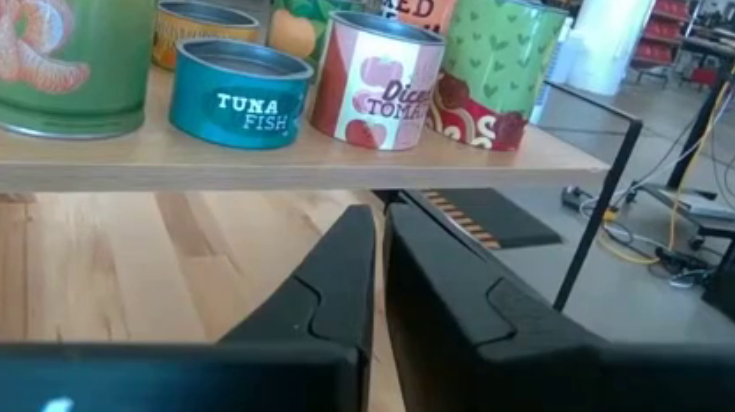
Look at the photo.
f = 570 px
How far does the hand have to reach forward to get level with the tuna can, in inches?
6.2 inches.
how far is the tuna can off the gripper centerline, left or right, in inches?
Left 1.9 inches.
